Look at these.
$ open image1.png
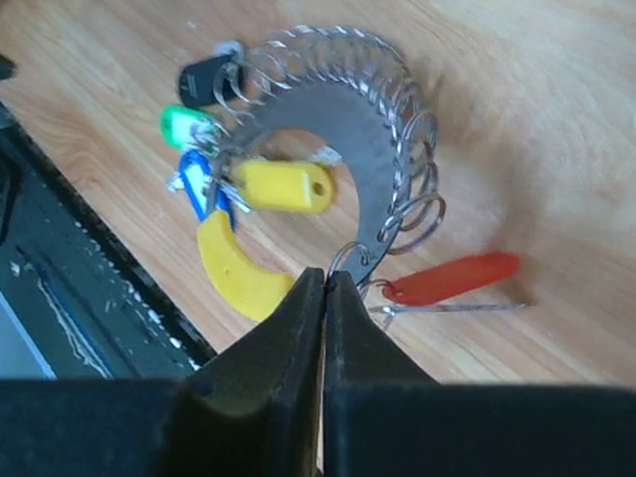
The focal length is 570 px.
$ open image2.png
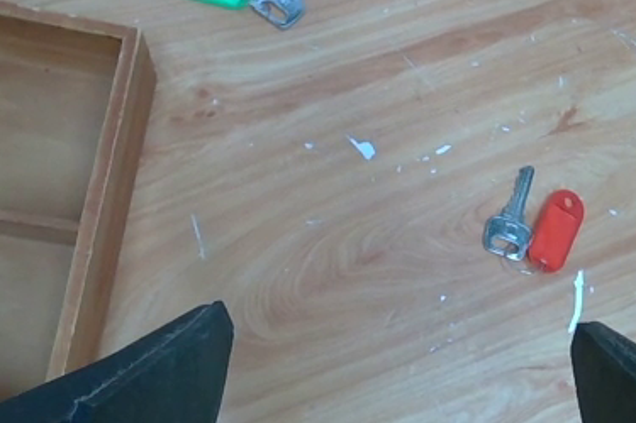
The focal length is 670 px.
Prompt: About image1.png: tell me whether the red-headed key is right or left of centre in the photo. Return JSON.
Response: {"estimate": "right"}

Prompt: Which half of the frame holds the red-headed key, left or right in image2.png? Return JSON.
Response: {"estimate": "right"}

